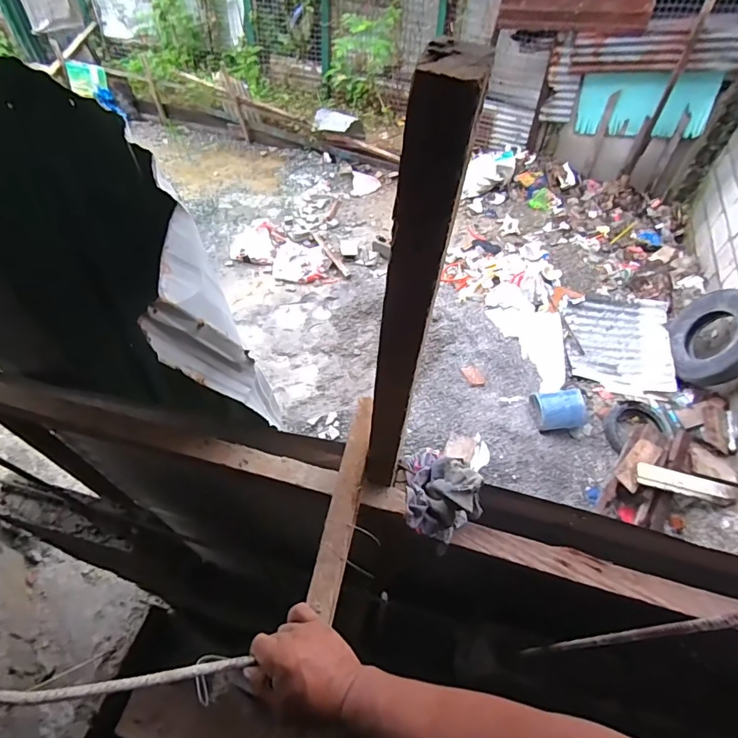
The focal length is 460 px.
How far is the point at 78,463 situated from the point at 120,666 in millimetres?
1035

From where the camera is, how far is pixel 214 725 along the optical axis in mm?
1101

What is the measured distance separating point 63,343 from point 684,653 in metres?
1.421

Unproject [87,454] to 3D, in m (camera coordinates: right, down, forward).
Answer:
(-0.778, 0.236, 1.263)

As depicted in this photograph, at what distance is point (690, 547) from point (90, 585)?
2.346 meters

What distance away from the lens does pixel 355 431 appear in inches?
27.69

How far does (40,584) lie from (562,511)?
2343mm

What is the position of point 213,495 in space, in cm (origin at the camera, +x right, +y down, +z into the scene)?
(-50.1, 40.7, 147.2)

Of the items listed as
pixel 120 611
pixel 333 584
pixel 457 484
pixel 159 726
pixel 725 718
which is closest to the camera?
pixel 333 584

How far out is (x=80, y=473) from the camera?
1.316m

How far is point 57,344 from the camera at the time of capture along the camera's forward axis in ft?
2.967

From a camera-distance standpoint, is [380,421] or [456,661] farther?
[456,661]

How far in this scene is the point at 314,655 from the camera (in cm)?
48.0

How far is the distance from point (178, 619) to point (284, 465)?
168.9 cm

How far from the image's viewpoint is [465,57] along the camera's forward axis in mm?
268

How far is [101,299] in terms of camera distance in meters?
0.914

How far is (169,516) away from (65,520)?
489 mm

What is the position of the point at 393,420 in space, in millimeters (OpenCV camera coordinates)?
(30, 63, 561)

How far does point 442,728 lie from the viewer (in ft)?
1.235

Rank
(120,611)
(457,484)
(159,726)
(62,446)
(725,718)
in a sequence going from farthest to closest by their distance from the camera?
(120,611), (62,446), (159,726), (725,718), (457,484)

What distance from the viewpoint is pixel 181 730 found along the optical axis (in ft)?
3.614

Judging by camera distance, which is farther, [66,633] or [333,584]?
[66,633]

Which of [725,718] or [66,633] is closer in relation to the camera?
[725,718]
